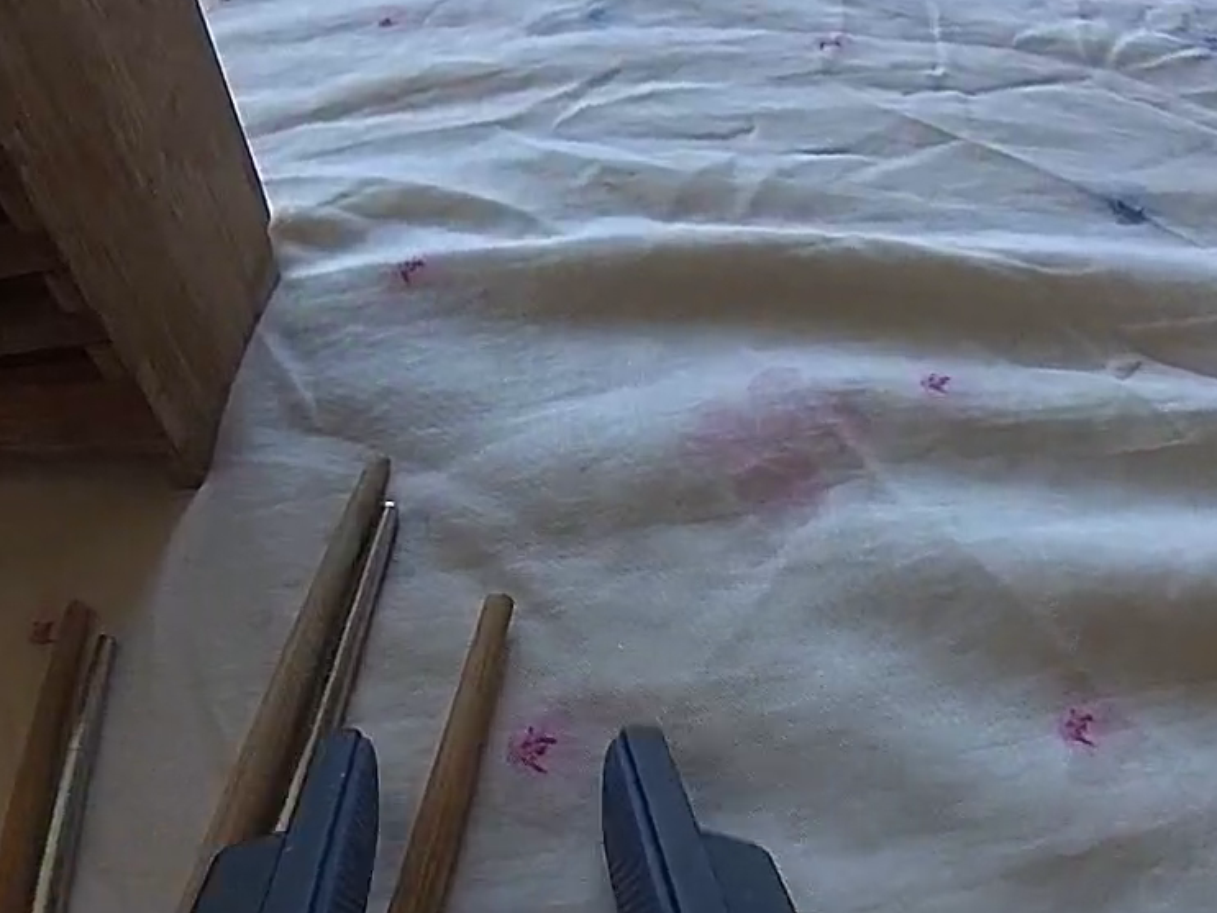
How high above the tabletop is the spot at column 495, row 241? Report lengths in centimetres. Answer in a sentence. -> Relative to the tabletop, the height of the spot at column 495, row 241 is 0.0 cm.
